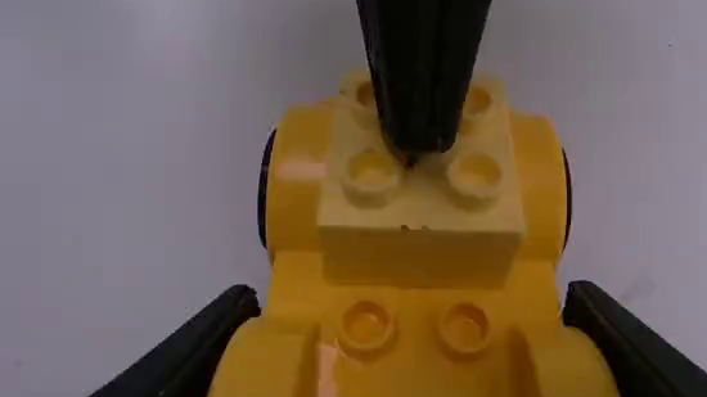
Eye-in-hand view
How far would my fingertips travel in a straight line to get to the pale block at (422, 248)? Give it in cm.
Approximately 2.6 cm

